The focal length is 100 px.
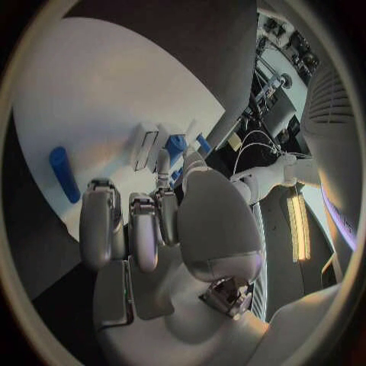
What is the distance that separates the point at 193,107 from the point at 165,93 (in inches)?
2.76

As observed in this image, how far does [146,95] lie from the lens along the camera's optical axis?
0.079m

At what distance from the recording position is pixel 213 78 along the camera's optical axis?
0.125 meters

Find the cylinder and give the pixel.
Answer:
(63,174)

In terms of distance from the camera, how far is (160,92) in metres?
0.088

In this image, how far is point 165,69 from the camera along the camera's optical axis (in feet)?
0.234

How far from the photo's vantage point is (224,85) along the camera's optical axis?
0.162m

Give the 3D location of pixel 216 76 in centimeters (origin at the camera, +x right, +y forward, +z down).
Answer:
(5.9, 12.6, -13.7)

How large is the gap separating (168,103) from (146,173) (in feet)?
0.379

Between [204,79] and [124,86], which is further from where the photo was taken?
[204,79]

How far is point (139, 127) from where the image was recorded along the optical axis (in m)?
0.101

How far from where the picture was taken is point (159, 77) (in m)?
0.074

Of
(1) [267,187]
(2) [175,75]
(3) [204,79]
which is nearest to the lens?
(2) [175,75]

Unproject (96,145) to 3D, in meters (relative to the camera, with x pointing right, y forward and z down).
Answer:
(-0.076, 0.073, -0.027)

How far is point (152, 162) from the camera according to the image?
0.146m

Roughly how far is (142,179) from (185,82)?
152mm

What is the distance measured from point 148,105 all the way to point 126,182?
10.6 cm

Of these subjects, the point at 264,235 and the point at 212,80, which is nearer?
the point at 212,80
